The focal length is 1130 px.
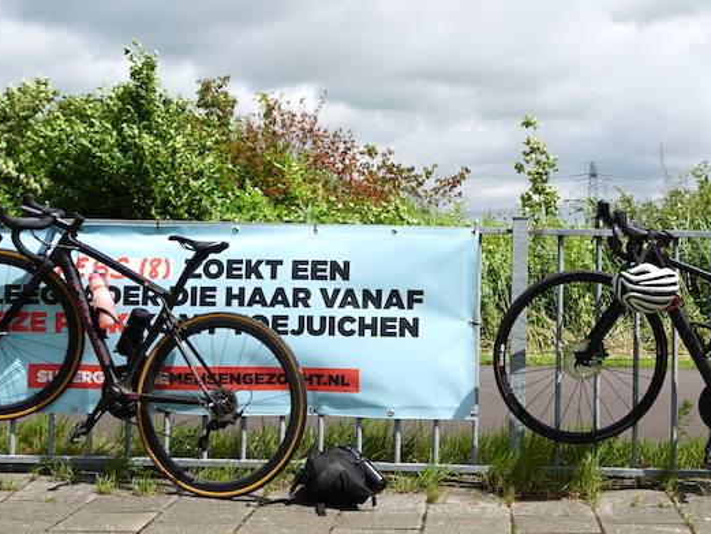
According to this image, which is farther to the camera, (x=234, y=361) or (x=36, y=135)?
(x=36, y=135)

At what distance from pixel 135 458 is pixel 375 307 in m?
1.53

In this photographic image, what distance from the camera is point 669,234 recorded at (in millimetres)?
5704

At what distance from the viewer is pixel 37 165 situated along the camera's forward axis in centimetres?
1574

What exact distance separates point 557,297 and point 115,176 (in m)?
8.93

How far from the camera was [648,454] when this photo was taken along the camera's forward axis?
613 centimetres

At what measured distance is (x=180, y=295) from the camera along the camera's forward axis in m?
6.20

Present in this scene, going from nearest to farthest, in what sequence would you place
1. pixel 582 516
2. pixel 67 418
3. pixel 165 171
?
1. pixel 582 516
2. pixel 67 418
3. pixel 165 171

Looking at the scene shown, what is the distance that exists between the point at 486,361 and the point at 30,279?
731 cm

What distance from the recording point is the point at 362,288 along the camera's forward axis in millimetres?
6116

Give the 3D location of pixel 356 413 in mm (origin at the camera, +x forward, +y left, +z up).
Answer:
(6110, -8, -785)

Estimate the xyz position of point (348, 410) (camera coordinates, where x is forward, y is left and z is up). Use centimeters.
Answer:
(612, 4, -77)

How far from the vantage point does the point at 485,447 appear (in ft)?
20.4

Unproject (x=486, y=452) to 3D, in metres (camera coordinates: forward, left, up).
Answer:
(6.17, -0.71, -1.01)

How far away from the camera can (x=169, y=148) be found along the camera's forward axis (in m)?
14.0

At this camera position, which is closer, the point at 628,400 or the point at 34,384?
the point at 34,384

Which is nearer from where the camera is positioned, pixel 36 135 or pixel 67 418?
pixel 67 418

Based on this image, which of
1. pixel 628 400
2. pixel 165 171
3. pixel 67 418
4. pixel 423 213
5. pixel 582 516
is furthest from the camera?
pixel 423 213

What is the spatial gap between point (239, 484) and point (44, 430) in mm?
1619

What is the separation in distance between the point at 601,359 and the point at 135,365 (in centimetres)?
243

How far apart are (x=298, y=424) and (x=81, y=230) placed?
1648 mm

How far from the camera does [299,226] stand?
617cm

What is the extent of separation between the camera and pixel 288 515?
17.9ft
